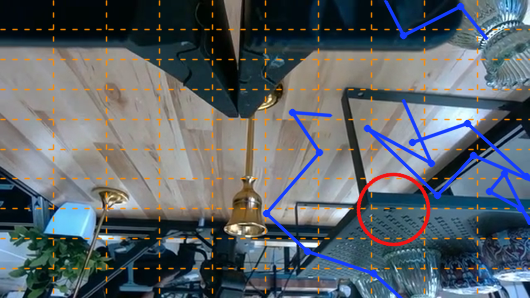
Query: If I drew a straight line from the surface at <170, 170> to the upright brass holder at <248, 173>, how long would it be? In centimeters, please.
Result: Just about 26.1 cm.
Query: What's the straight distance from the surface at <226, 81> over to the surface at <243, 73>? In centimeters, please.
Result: It's about 1.3 cm.
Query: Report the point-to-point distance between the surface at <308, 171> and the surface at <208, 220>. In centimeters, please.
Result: Best guess: 30.4 cm.
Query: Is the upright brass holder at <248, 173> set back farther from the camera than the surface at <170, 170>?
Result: No
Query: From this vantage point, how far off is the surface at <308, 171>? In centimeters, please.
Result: Estimated at 44.5 cm.
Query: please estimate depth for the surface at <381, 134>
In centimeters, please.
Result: The surface at <381, 134> sits about 36.1 cm away.
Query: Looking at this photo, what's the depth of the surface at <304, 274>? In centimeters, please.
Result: Looks like 45.5 cm.
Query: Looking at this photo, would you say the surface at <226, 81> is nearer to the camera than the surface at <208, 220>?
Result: Yes
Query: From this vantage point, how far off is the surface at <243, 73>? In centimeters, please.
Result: I'd estimate 7.0 cm.
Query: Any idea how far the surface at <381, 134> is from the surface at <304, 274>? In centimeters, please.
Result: Roughly 26.7 cm.
